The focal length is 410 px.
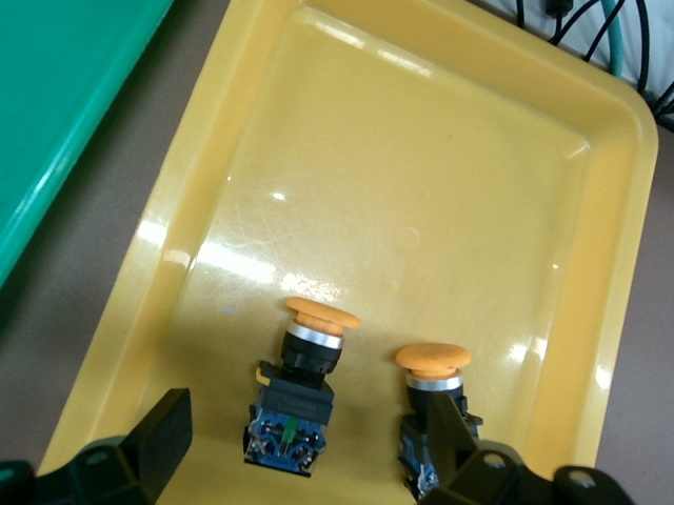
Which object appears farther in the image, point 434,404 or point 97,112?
point 97,112

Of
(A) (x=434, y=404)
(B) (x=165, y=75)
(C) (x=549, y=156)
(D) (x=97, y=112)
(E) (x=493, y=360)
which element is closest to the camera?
(A) (x=434, y=404)

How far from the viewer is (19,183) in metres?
0.192

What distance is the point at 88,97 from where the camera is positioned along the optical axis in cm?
18.2

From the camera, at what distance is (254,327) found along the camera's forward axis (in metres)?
0.213

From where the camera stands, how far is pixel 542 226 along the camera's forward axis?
0.860 feet

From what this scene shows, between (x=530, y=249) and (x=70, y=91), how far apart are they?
0.898 feet

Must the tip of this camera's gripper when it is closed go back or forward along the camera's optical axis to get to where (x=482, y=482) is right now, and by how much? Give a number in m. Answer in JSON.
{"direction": "back", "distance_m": 0.067}

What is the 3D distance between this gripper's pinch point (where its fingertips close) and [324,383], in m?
0.039

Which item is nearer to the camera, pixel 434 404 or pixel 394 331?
pixel 434 404

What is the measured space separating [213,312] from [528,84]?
22.9 centimetres

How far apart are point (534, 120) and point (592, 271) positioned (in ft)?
0.343

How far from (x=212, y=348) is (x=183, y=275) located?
4.0 centimetres

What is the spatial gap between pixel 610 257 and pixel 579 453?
0.115 metres

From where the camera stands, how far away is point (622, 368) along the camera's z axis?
0.879 ft

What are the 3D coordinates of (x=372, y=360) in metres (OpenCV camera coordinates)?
(0.018, 0.059, 0.227)

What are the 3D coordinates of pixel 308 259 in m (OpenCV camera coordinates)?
(-0.017, 0.003, 0.223)

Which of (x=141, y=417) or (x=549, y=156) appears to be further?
(x=549, y=156)

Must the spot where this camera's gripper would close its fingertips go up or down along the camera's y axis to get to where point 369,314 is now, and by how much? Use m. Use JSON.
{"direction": "up", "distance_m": 0.026}

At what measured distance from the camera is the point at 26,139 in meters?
0.194

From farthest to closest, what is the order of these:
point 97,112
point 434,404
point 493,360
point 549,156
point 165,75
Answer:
point 549,156 → point 493,360 → point 165,75 → point 97,112 → point 434,404

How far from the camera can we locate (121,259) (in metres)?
0.201

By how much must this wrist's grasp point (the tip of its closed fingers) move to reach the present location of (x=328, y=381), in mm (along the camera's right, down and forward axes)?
(5, 9, 57)

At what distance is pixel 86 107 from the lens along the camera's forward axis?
0.181m

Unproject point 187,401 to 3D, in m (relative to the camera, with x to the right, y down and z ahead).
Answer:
(-0.056, 0.055, 0.150)

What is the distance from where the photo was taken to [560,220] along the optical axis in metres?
0.266

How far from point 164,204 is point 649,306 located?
313 mm
